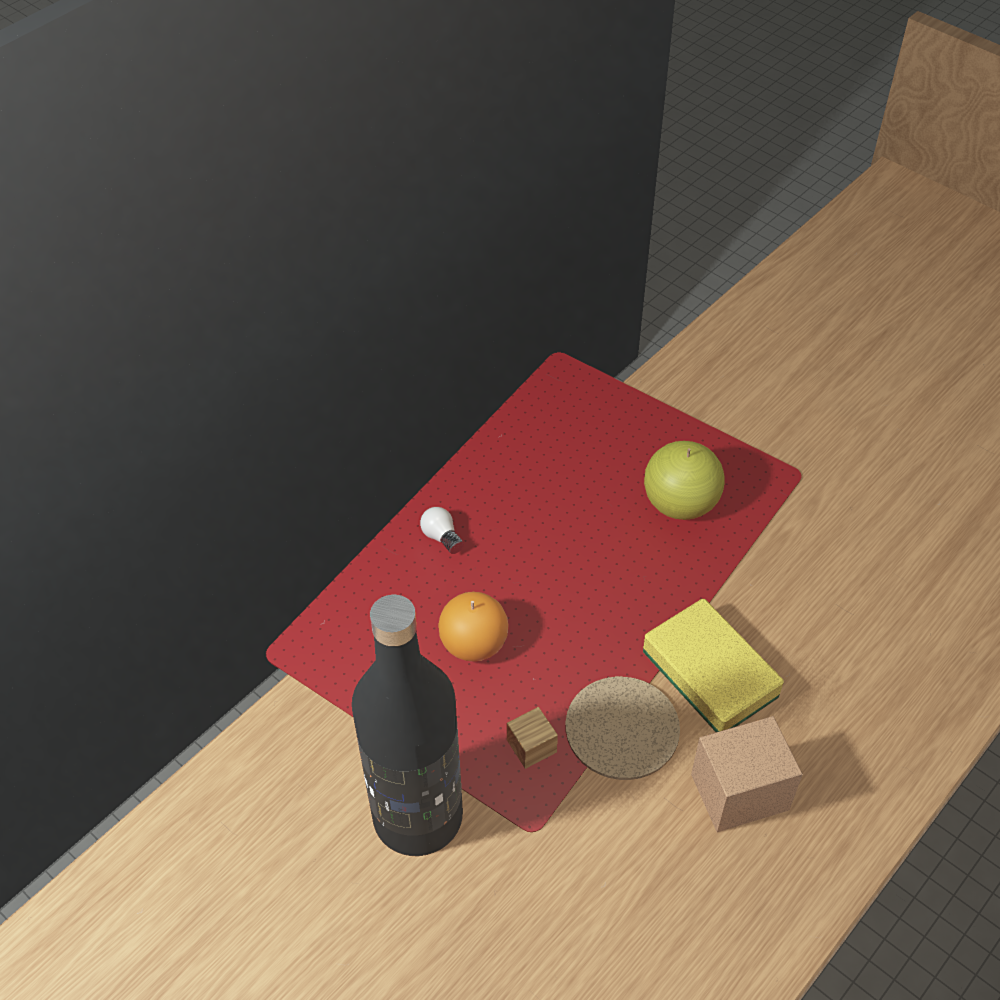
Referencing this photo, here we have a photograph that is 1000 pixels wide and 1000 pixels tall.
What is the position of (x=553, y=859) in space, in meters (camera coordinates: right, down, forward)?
(0.044, 0.295, 1.093)

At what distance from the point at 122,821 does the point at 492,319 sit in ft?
3.109

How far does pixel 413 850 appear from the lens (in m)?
1.087

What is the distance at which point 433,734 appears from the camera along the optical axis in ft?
3.131

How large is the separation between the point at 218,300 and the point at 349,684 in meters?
0.453

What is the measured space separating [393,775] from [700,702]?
308 mm

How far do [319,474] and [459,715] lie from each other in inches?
24.47

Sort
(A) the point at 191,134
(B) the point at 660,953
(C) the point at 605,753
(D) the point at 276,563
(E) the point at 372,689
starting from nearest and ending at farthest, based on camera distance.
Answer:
(E) the point at 372,689, (B) the point at 660,953, (C) the point at 605,753, (A) the point at 191,134, (D) the point at 276,563

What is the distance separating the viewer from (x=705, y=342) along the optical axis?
4.809 ft

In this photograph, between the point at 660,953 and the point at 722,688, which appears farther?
the point at 722,688

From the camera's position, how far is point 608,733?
3.802 ft

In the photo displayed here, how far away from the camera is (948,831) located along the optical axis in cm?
174.6

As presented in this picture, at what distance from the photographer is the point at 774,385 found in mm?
1425

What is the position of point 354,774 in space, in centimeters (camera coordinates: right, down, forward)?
(-12.5, 23.5, 114.3)

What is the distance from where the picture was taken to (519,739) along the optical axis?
3.690 feet

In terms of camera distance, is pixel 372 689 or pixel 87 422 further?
pixel 87 422

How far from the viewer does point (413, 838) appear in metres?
1.069

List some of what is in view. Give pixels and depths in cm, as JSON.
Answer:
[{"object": "bulb", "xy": [441, 528], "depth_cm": 127.3}, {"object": "sponge", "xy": [712, 666], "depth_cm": 117.2}]
